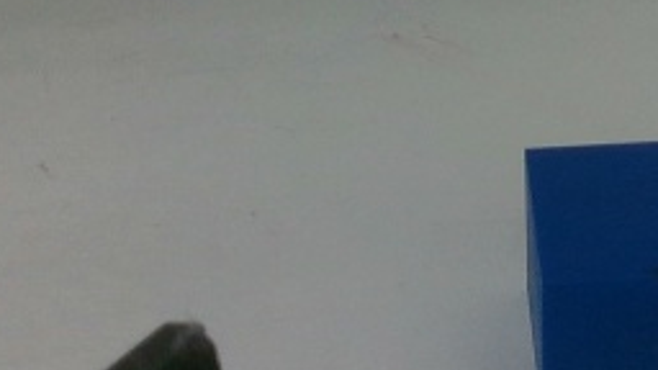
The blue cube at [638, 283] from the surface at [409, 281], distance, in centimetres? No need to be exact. It's about 9cm.
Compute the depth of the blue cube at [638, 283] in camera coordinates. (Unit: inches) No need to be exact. It's 10in away.
